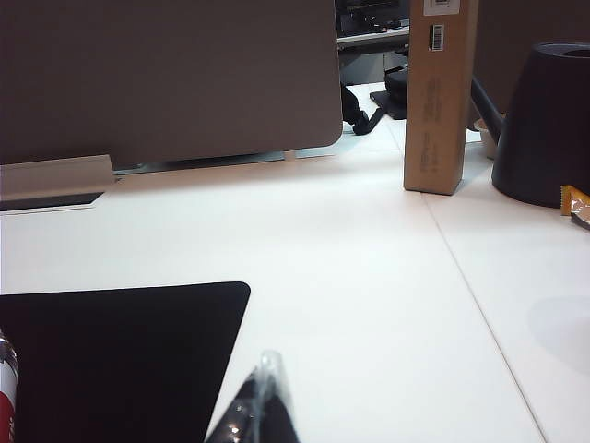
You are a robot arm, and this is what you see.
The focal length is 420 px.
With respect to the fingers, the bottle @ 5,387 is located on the left.
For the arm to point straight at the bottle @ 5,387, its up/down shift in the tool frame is 174 millimeters down.
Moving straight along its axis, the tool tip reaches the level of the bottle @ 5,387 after 125 millimeters.
